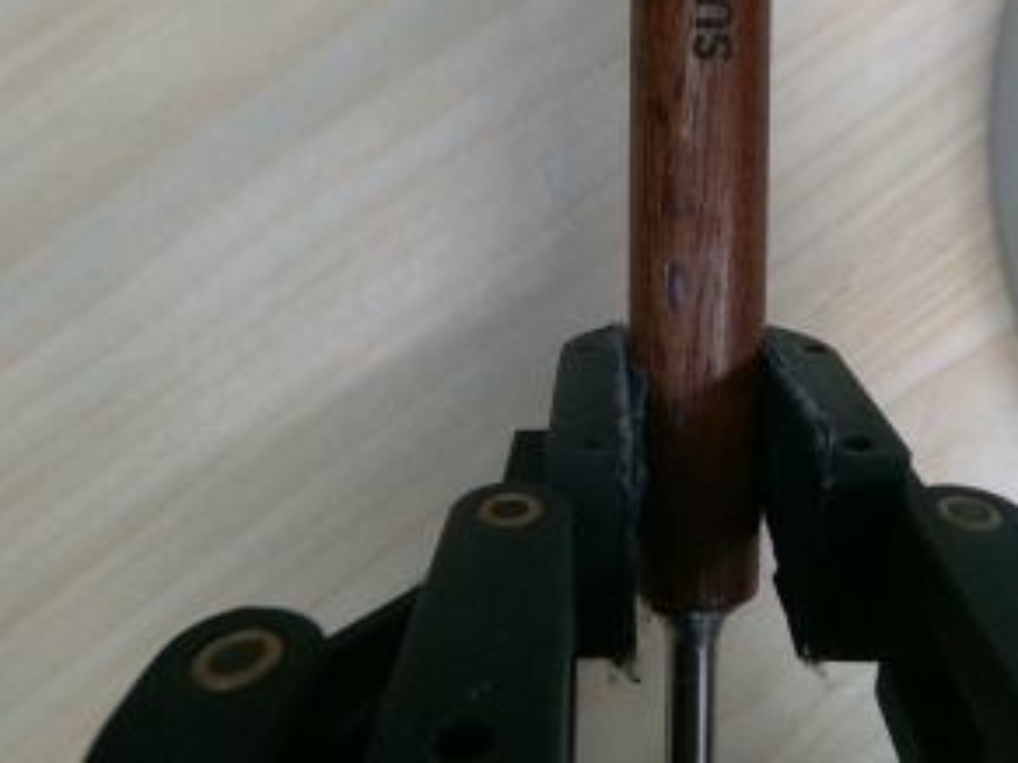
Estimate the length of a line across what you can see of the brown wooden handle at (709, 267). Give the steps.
Real size ≈ 1.6 cm
Edges: (631, 267), (764, 267)
Size in pixels = 764 - 631 = 133 px
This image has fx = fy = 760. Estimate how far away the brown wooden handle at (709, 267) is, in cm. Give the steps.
Depth = focal length · real size / size in pixels = 760 · 1.6 / 133 = 9.1 cm
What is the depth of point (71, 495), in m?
0.13
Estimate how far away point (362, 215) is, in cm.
13.8
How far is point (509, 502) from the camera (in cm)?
7.2
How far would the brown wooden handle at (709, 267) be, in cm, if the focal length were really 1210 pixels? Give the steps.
Depth = focal length · real size / size in pixels = 1210 · 1.6 / 133 = 14.6 cm
